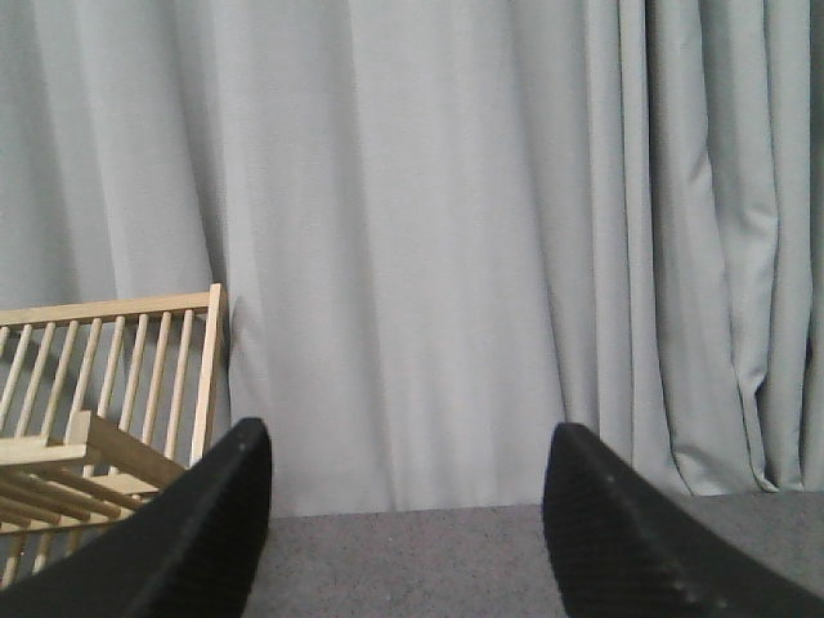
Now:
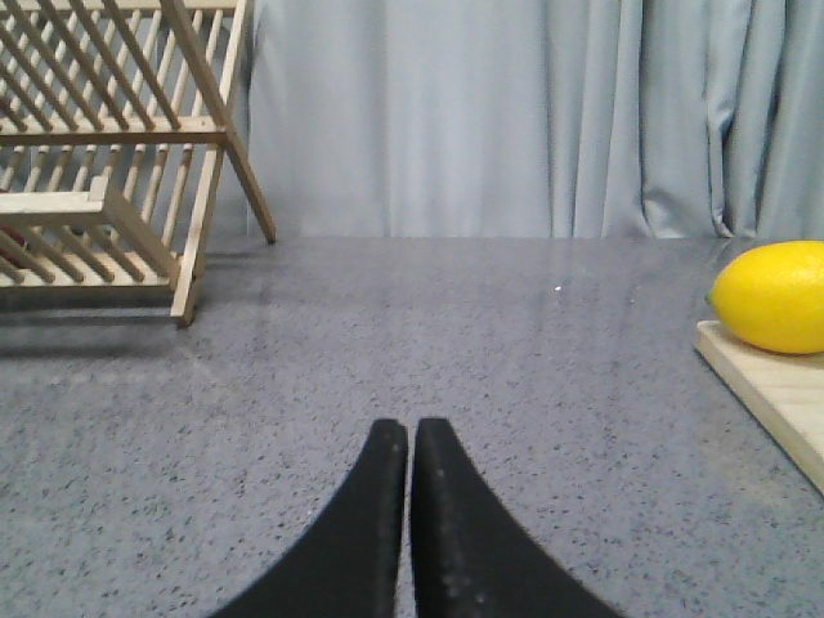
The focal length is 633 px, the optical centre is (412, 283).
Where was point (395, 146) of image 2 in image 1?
[395, 412]
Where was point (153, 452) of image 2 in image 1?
out of view
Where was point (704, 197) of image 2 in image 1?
[743, 457]
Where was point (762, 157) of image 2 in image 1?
[801, 413]
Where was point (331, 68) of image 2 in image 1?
[319, 348]
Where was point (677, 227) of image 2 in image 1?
[716, 480]
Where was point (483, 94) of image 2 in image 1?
[488, 364]
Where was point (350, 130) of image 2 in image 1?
[344, 406]
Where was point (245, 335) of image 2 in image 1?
out of view
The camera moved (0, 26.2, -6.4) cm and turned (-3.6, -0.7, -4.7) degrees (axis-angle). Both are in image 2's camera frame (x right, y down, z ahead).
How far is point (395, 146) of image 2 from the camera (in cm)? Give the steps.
Same point in image 1: (395, 412)
Lens distortion: small
Corrected for the turn = (395, 412) rotated by (3.6, 0.7, 4.7) degrees = (394, 370)
Disparity in y = 370 - 146 = 224 px
Pixels from centre = 370 - 283 = 87 px
Depth = (focal length × move down - pixels from centre × move ahead) / disparity = (633 × 26.2 - 87 × (-6.4)) / 224 = (16584.6 - (-556.8)) / 224 = 17141.4 / 224 = 76.5 cm
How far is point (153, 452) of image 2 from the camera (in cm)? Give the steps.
Same point in image 1: out of view, so can't triangulate
Estimated depth ≈ 32.7 cm
